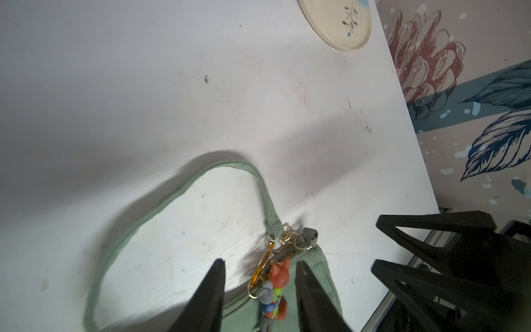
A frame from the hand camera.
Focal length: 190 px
Q1. Left or right of the gripper: the strap?
A1. right

Q2. From the tips of the fingers, how far forward along the approach axis is the strap? Measure in cm.
A2. 11.8

